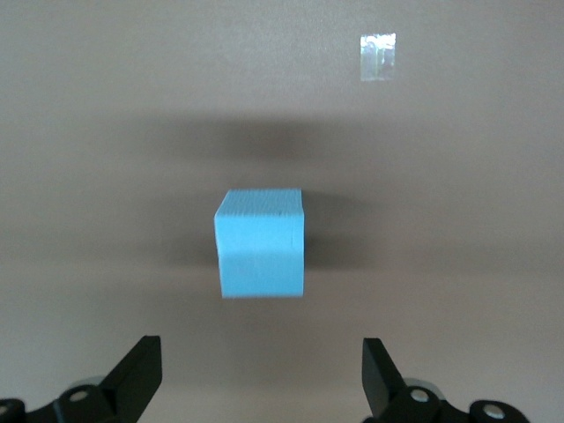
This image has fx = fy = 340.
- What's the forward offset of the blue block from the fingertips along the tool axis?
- 5.9 cm
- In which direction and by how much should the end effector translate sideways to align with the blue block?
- Left 0.6 cm
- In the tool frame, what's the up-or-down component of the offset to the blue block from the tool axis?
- Up 5.3 cm
